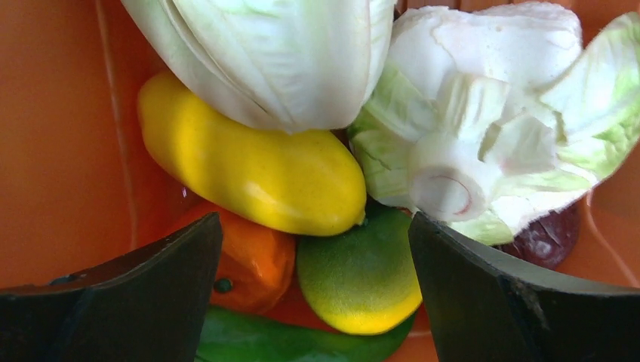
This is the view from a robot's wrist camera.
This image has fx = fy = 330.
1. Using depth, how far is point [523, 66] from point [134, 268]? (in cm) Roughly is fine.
Somewhere around 15 centimeters.
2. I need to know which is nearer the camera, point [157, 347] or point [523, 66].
Point [157, 347] is closer to the camera.
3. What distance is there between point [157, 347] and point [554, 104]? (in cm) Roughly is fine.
approx 16 centimeters
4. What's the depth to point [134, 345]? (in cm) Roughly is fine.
Looks like 8 centimeters.
